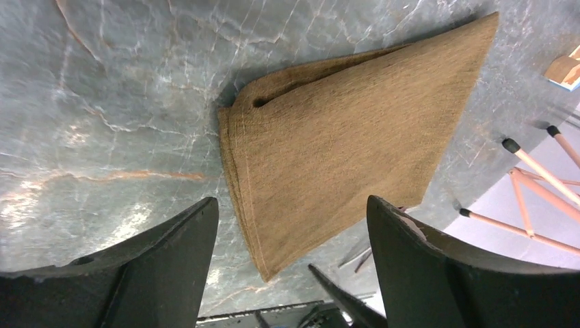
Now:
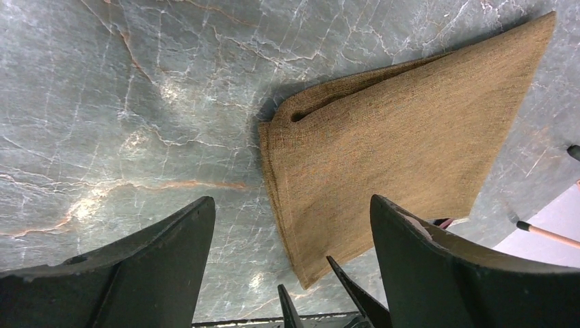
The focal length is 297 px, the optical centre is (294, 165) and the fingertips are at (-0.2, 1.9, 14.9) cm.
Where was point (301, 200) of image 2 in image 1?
[263, 191]
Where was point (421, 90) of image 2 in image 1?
[382, 80]
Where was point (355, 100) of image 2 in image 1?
[318, 87]
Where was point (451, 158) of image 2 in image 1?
[406, 148]
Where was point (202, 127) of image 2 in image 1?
[155, 111]
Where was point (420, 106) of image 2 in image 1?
[380, 96]
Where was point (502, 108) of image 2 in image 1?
[452, 101]
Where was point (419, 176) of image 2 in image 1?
[377, 166]
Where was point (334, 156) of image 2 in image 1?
[296, 145]
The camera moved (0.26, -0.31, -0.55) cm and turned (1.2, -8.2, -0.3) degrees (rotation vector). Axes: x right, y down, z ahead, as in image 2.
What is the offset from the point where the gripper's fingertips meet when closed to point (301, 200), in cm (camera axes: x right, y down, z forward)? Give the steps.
In image 1: (263, 191)
Lens distortion: small
Without the rotation = (263, 191) rotated by (-1.2, 8.2, 0.3) degrees = (305, 197)
Disparity in x = 305 - 301 = 4 px, too small to triangulate
Estimated depth ~ 22.1 cm
Right of the camera = (x - centre x) * depth / focal length = (301 - 294) * 22.1 / 297 = 0.5 cm
Down from the camera = (y - centre y) * depth / focal length = (200 - 165) * 22.1 / 297 = 2.6 cm
Offset = (right, down, depth) - fingertips = (0.5, 2.6, 22.1) - (-0.2, 1.9, 14.9) = (0.7, 0.7, 7.2) cm
Between the fingers? no
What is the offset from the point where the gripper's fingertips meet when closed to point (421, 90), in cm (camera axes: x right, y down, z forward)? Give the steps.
In image 1: (382, 80)
Lens distortion: small
Without the rotation = (382, 80) rotated by (-1.2, 8.2, 0.3) degrees = (430, 83)
Disparity in x = 430 - 421 = 9 px, too small to triangulate
Estimated depth ~ 19.9 cm
Right of the camera = (x - centre x) * depth / focal length = (421 - 294) * 19.9 / 297 = 8.5 cm
Down from the camera = (y - centre y) * depth / focal length = (90 - 165) * 19.9 / 297 = -5.0 cm
Offset = (right, down, depth) - fingertips = (8.5, -5.0, 19.9) - (-0.2, 1.9, 14.9) = (8.7, -6.9, 5.0) cm
Between the fingers? no
